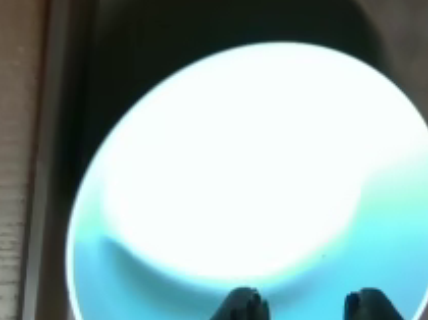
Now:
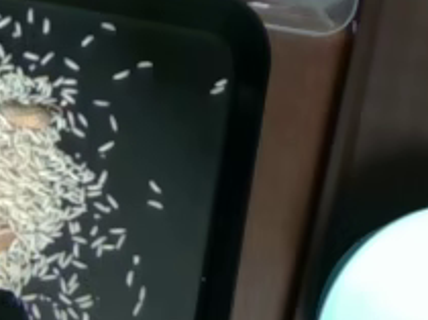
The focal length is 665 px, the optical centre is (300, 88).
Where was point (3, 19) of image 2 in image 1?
out of view
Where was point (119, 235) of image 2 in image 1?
out of view
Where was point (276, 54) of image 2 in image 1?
out of view
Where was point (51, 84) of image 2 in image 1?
out of view
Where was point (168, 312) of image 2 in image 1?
out of view
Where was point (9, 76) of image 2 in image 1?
out of view
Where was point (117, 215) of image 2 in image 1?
out of view
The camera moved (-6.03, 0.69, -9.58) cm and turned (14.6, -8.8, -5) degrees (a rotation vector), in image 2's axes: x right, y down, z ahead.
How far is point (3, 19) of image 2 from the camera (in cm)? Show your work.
In image 1: out of view, so can't triangulate
Estimated depth ≈ 28.8 cm
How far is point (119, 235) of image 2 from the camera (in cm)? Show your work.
In image 1: out of view, so can't triangulate
Estimated depth ≈ 29.1 cm
